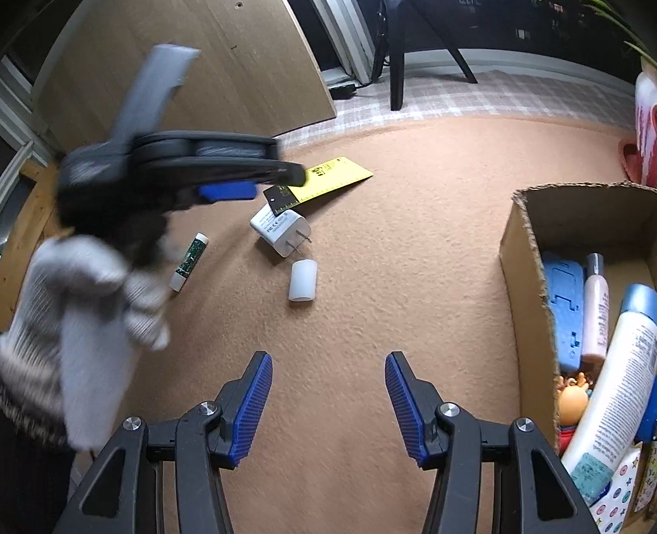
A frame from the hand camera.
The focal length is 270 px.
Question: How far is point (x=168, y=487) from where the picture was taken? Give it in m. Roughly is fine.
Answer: 0.16 m

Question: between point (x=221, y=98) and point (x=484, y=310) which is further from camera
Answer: point (x=221, y=98)

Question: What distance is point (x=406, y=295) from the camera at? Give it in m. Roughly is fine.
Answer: 0.18 m

